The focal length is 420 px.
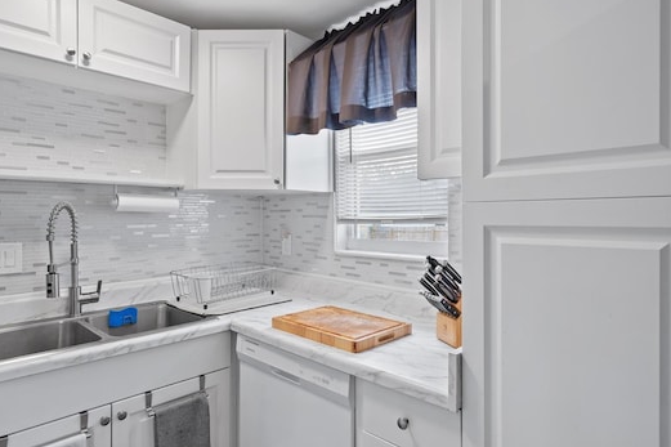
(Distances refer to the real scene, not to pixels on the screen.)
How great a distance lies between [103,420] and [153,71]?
4.80 feet

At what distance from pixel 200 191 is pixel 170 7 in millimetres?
906

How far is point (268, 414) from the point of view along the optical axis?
169cm

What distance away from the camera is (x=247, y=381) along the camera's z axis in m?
1.79

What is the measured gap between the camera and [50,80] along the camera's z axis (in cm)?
185

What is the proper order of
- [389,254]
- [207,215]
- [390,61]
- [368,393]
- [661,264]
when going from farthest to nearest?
[207,215]
[389,254]
[390,61]
[368,393]
[661,264]

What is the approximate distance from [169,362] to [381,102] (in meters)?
1.37

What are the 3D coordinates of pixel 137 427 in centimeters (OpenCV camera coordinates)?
(-76, 77, 160)

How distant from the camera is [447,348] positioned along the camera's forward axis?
153 centimetres

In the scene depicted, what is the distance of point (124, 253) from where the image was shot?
2120mm

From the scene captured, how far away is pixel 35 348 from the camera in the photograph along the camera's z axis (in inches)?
68.4

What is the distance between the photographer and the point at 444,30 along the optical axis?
1.46 m

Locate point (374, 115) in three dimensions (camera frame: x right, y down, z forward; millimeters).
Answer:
(162, -462, 1799)

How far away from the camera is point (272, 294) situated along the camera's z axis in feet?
7.51

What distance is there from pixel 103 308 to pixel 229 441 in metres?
0.86

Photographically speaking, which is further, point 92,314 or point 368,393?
point 92,314

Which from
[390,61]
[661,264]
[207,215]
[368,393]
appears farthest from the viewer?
[207,215]

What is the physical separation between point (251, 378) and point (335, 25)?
1763 mm

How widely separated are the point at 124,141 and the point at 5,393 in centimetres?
126

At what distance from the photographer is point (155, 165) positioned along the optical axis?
7.32 ft

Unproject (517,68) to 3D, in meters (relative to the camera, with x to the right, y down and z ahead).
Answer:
(0.44, -0.37, 1.03)

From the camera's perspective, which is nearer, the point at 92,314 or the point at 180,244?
the point at 92,314

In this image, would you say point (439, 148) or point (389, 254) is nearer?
point (439, 148)
